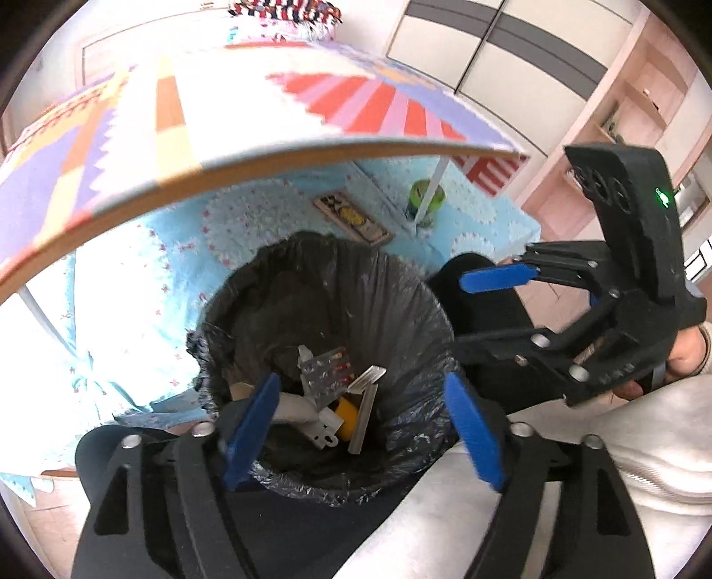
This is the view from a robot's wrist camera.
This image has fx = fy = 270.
the blue floral mat located at (134, 276) distance from viewpoint: 0.315 m
the flat printed box located at (352, 218) distance from lens: 0.504 m
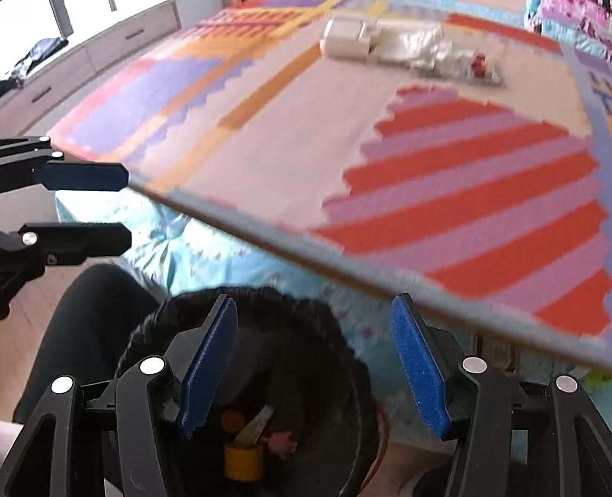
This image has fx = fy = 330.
the bed located at (235, 260) distance from viewpoint: 0.495 m
the spot at (326, 412) distance from lens: 0.283 m
